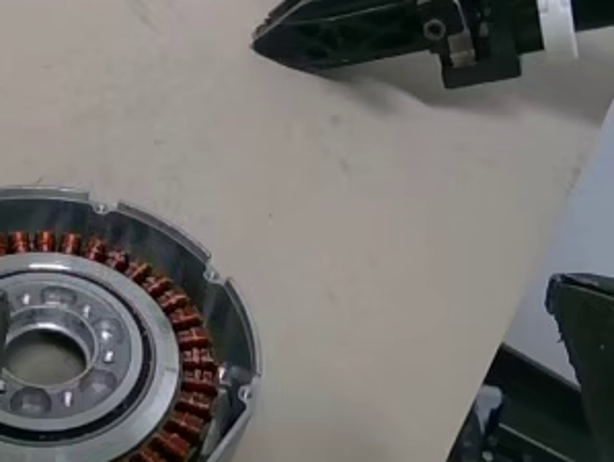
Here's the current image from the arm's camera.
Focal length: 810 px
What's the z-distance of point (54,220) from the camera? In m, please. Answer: 0.179 m
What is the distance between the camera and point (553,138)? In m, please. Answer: 0.328 m
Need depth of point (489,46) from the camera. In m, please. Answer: 0.279 m
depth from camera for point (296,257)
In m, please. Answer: 0.239 m
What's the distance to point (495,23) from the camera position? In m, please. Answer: 0.275 m
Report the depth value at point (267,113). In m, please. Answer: 0.283 m
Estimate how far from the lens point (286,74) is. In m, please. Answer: 0.302 m
